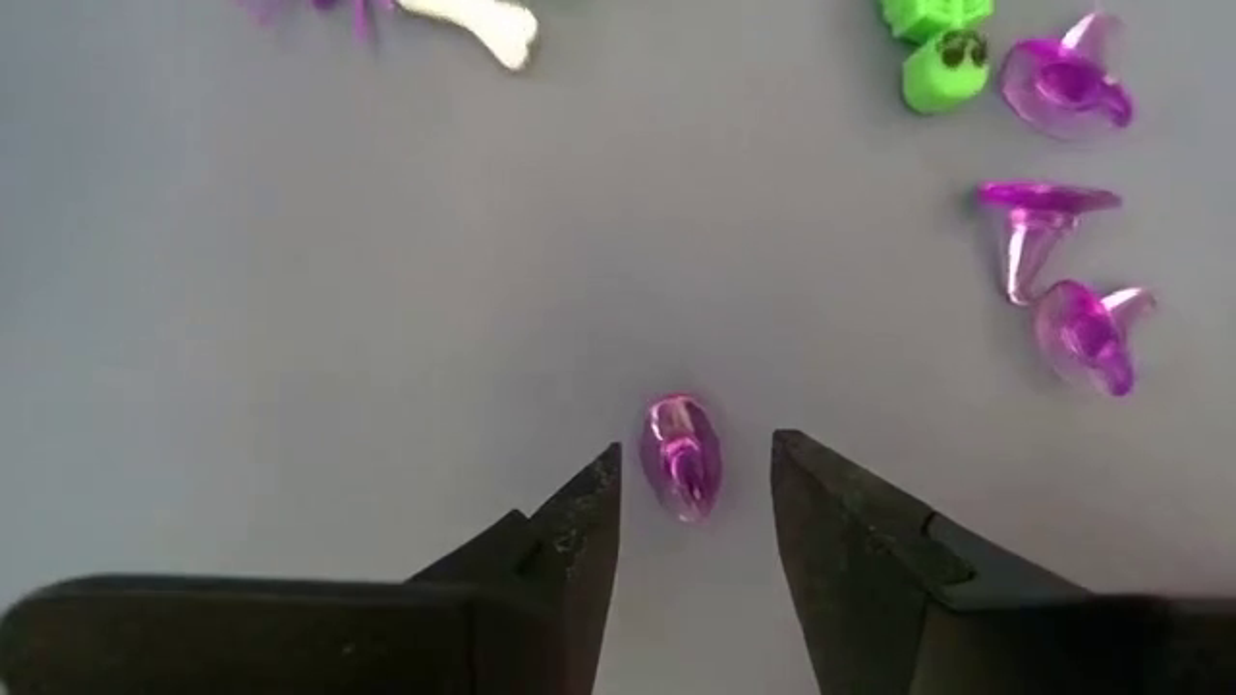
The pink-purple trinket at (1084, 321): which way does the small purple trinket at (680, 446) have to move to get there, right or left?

right

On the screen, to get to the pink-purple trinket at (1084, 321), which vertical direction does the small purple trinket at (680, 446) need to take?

up

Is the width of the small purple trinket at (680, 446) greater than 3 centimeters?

no

